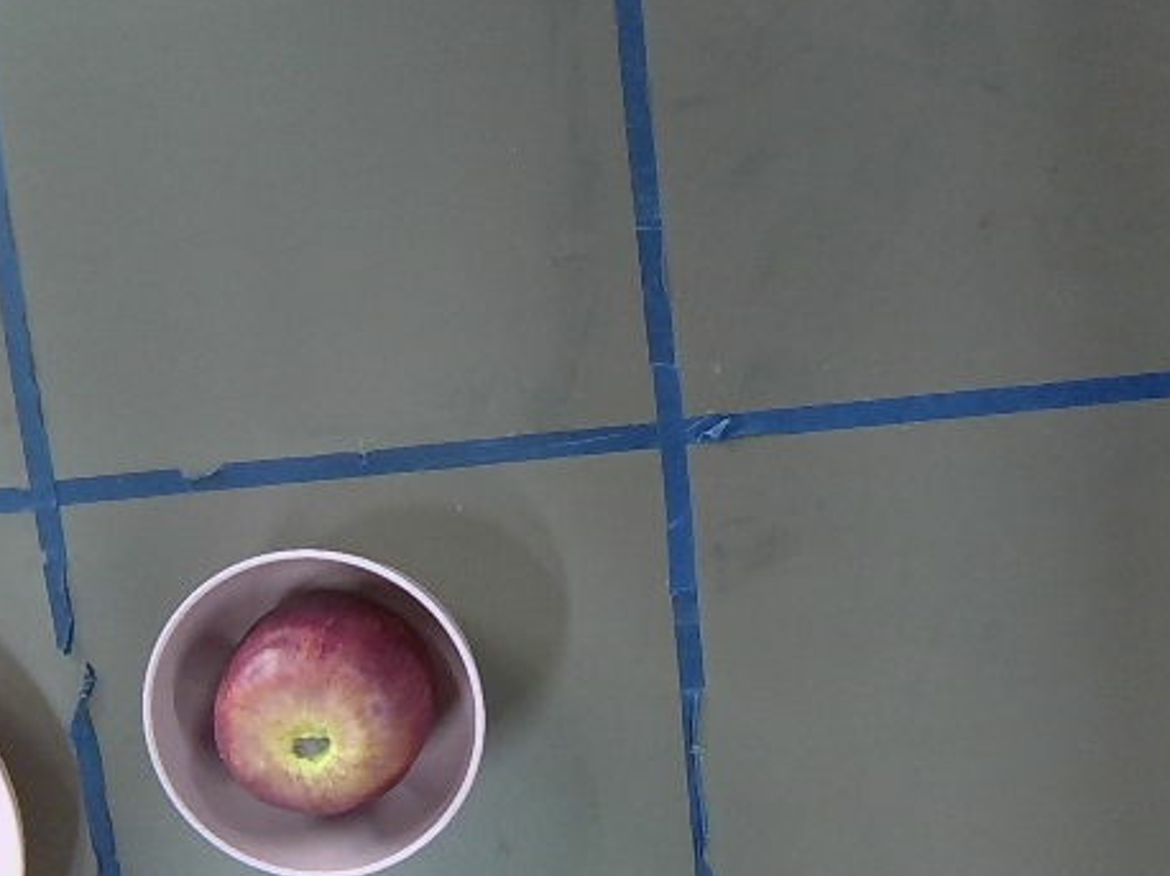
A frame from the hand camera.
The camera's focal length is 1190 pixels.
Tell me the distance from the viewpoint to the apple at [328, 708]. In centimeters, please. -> 40.0
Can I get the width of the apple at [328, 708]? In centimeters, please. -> 7.3
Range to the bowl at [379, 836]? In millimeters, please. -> 440
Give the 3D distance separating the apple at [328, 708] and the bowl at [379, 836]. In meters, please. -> 0.067
